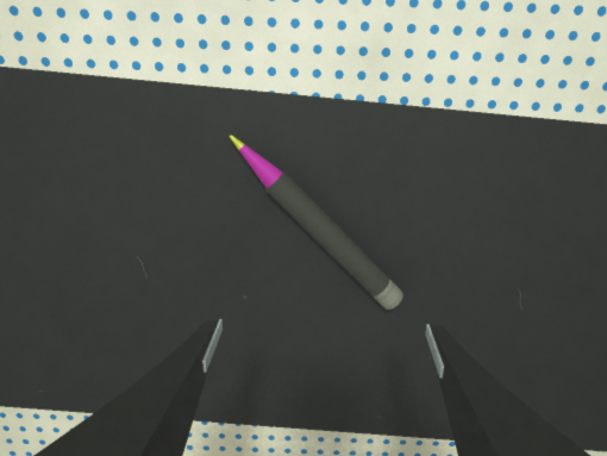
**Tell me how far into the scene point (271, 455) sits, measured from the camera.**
around 323 millimetres

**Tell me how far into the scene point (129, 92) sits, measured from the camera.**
around 240 millimetres

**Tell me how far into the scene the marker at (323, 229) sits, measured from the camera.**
around 246 millimetres

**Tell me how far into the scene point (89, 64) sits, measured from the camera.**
around 237 millimetres

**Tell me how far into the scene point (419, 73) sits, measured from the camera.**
around 230 millimetres

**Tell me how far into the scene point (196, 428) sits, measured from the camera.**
around 317 millimetres

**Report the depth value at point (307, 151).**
around 246 millimetres

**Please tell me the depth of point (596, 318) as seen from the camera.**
around 273 millimetres

